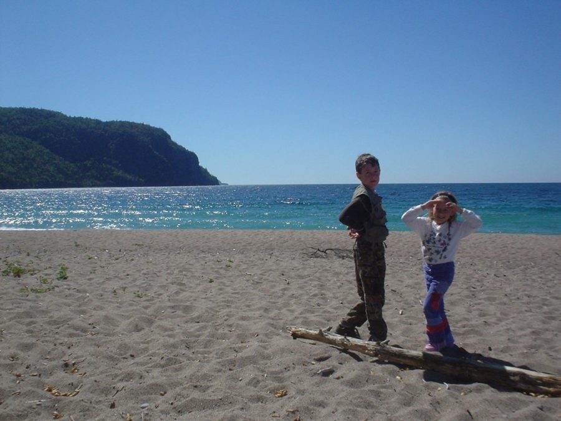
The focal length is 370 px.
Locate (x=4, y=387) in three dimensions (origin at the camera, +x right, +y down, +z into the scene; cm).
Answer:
(-228, 145, 306)

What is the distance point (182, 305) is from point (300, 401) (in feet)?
9.61

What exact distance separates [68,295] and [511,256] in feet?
35.8

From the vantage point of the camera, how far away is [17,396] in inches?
117

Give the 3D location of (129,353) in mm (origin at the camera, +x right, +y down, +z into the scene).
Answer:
(-1544, 1464, 3812)

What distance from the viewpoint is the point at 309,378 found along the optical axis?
330 centimetres

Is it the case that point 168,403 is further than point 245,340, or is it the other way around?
point 245,340

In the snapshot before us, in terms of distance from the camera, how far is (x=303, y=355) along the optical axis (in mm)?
3764

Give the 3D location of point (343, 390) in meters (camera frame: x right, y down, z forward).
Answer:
(0.52, 1.49, 3.08)

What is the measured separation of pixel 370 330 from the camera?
3.76 m

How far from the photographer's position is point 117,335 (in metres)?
4.27

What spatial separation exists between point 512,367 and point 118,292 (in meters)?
5.47

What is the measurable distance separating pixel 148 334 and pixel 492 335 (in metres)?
4.01

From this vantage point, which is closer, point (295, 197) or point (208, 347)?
point (208, 347)

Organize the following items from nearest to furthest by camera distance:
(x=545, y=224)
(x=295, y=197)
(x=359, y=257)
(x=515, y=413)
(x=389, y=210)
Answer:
(x=515, y=413) → (x=359, y=257) → (x=545, y=224) → (x=389, y=210) → (x=295, y=197)

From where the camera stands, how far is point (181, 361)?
363cm

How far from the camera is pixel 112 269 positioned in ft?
26.6

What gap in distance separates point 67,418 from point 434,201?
355cm

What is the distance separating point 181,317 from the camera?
16.2ft

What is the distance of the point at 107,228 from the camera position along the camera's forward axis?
2114 cm

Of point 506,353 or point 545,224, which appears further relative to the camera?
point 545,224

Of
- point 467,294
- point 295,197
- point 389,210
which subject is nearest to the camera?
point 467,294

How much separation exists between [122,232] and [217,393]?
622 inches
